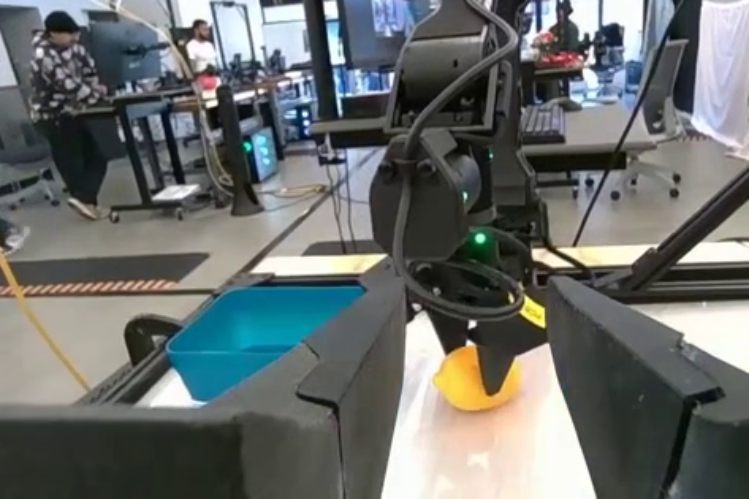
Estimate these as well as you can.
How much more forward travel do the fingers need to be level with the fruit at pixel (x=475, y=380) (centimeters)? 25.8 cm
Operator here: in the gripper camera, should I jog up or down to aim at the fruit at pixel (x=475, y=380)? down
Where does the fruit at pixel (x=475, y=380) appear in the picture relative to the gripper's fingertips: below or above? below
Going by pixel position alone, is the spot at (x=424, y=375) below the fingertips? yes
